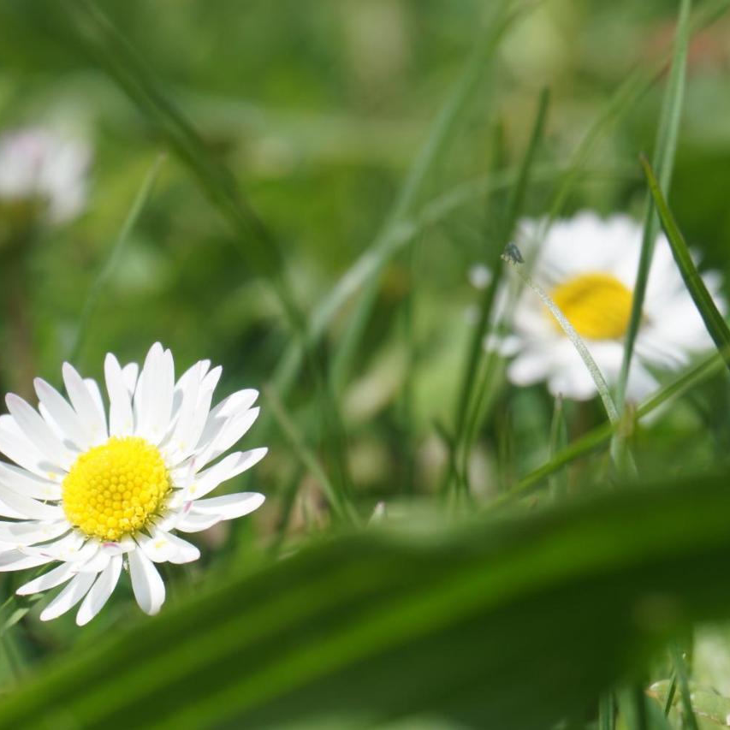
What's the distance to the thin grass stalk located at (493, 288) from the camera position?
approximately 140 millimetres

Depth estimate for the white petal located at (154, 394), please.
approximately 122 millimetres

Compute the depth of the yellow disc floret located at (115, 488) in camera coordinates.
approximately 118 millimetres

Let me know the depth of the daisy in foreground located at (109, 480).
approximately 118 millimetres

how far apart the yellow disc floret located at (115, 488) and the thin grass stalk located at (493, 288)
approximately 40 millimetres

